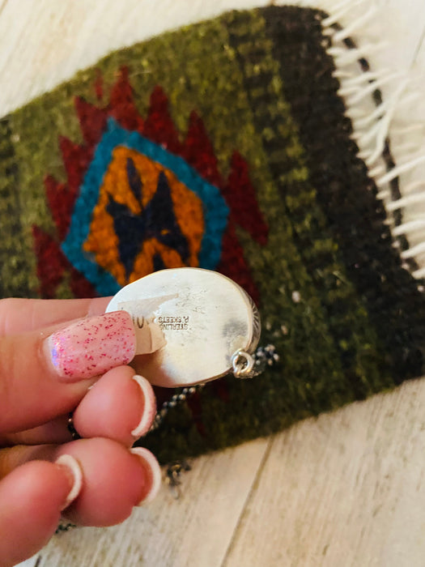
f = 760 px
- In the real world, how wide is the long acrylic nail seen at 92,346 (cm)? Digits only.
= 1.2
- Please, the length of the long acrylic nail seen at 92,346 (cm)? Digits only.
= 1.8
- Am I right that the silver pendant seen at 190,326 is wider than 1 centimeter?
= Yes
